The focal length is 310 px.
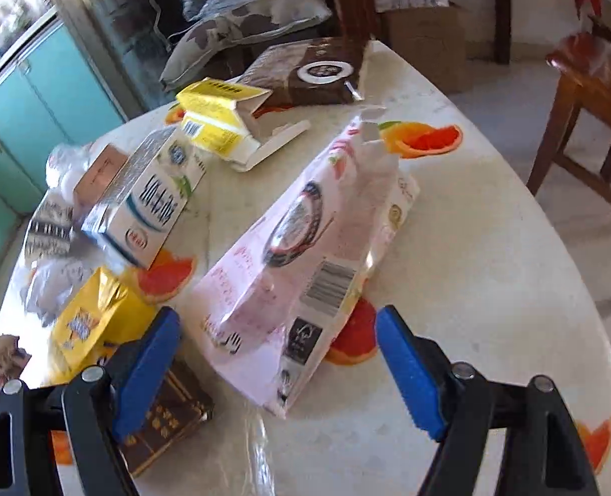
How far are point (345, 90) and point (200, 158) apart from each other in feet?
0.502

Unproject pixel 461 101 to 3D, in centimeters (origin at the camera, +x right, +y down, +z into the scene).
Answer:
(60.9, -53.9, 97.3)

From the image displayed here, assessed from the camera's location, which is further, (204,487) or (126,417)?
(204,487)

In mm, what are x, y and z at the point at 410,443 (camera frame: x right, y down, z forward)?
(51, 92, 119)

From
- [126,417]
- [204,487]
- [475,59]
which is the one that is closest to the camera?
[126,417]

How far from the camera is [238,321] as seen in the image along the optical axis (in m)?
0.135

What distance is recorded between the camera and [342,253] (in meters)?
0.156

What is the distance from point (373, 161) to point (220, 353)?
127 millimetres

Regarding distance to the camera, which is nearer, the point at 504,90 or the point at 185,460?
the point at 185,460

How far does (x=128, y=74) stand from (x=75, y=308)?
2.171 ft

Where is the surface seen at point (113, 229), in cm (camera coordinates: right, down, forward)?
(-12.6, -1.1, 17.6)

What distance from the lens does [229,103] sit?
224 mm

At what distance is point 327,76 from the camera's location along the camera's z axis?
10.21 inches

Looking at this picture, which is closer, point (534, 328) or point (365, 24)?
point (534, 328)

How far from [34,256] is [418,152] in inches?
14.24

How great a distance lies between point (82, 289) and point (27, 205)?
1727mm

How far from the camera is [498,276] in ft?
0.500

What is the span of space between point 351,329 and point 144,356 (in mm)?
107

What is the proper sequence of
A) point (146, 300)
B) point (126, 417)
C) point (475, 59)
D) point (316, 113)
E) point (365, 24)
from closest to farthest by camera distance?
point (126, 417), point (146, 300), point (316, 113), point (365, 24), point (475, 59)

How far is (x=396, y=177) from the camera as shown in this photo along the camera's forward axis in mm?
170

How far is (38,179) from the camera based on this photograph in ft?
3.342

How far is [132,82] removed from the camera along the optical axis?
1.837ft

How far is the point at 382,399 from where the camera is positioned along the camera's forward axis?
0.440 ft
